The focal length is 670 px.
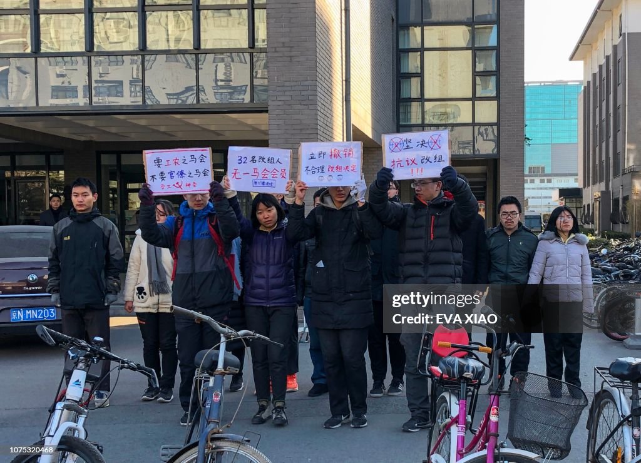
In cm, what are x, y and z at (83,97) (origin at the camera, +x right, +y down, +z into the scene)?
(-429, -243, 1209)

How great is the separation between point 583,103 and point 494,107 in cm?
5588

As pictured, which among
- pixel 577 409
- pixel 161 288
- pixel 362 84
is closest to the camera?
pixel 577 409

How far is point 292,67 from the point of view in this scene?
10.5 meters

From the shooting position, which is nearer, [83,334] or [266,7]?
[83,334]

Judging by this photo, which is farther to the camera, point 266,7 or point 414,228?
point 266,7

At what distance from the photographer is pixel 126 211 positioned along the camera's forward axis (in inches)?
691

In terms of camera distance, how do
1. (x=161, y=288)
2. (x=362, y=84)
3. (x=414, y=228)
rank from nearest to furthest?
1. (x=414, y=228)
2. (x=161, y=288)
3. (x=362, y=84)

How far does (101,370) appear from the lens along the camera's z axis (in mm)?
3902

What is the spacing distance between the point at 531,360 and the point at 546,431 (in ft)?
16.9

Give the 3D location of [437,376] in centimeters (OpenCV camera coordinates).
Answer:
(66, 82, 376)

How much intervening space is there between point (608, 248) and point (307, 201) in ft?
29.9

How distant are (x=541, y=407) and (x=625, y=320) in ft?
22.5

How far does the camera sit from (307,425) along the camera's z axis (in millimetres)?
5703

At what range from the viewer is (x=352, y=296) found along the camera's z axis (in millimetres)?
5477

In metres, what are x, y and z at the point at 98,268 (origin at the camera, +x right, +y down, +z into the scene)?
(-2.02, 0.34, 6.06)

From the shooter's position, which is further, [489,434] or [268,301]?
[268,301]

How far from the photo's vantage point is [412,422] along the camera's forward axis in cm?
546

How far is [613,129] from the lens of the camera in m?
52.7

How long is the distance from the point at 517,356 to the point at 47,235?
650 centimetres

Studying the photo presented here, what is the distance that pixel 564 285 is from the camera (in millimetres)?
6109

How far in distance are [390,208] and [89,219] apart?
2.75 metres

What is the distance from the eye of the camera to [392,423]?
5719 millimetres
